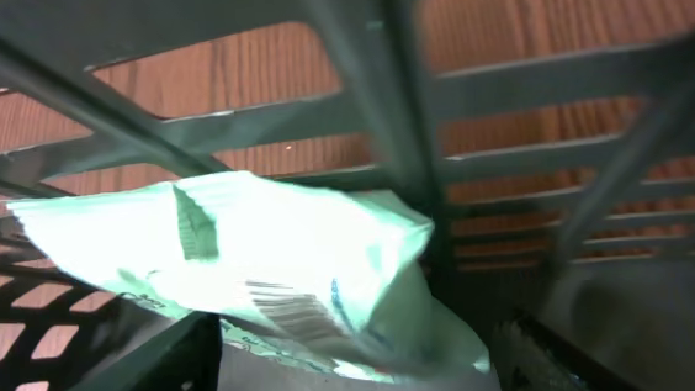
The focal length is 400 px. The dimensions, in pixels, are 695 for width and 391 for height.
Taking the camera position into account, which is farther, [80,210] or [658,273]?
[658,273]

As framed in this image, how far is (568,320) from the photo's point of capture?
140 millimetres

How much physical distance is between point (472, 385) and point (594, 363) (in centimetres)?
9.2

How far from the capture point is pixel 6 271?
137mm

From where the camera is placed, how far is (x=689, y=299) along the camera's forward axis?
0.132 metres

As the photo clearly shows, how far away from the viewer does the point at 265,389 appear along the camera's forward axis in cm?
17.2

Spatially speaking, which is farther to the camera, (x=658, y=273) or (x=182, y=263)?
(x=658, y=273)

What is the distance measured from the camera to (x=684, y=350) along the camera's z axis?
0.130 metres

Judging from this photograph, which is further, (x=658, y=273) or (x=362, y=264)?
(x=658, y=273)

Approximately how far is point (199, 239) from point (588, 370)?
6.6cm

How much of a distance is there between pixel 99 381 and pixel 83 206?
0.102 feet

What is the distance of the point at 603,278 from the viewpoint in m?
0.138

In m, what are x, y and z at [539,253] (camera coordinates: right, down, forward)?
(0.059, 0.018, 0.122)

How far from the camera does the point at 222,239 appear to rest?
0.065m

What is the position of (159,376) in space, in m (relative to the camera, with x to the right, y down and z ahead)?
(-0.033, 0.032, 0.071)

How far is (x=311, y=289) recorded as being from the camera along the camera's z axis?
6.2 centimetres
